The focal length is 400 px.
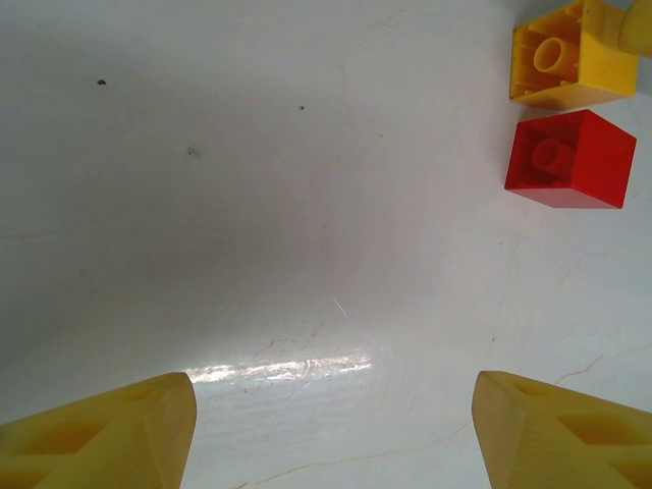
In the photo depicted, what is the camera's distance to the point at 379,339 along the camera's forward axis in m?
0.158

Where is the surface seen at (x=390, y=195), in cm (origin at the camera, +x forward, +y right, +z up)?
(15.4, 2.5, 1.9)

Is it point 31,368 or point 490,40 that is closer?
point 31,368

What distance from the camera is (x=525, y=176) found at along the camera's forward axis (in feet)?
0.579

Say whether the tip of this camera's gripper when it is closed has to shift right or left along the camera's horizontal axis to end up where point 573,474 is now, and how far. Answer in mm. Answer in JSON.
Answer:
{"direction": "right", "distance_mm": 34}

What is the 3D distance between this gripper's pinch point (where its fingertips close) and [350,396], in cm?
6.6

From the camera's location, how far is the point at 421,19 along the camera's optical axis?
15.3cm

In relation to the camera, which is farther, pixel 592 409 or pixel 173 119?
pixel 173 119

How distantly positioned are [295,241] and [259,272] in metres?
0.016

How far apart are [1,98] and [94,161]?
0.95 inches

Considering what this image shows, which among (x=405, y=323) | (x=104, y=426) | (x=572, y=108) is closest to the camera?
(x=104, y=426)

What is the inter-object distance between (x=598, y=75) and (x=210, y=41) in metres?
0.148

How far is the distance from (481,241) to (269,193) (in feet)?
0.330

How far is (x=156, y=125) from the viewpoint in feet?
0.377

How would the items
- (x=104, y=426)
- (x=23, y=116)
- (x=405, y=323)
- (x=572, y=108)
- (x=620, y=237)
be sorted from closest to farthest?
(x=104, y=426)
(x=23, y=116)
(x=405, y=323)
(x=572, y=108)
(x=620, y=237)

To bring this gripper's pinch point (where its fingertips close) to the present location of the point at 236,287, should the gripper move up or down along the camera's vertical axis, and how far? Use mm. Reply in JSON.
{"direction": "up", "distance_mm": 21}

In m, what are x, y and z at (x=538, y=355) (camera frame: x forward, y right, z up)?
(0.205, 0.109, -0.057)

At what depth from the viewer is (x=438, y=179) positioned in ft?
0.538

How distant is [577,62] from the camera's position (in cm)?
15.5

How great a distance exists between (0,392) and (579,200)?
214 millimetres

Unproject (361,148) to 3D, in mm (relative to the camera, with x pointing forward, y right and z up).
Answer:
(146, 13, 35)

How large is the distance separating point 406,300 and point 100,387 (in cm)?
11.1

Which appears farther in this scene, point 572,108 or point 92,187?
point 572,108

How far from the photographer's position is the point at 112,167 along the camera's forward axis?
0.111 m

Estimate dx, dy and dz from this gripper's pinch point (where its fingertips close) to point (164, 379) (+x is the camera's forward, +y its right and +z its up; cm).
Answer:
(-0.7, -3.7, 0.5)

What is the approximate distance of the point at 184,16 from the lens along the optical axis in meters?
0.116

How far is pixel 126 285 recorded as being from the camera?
0.116m
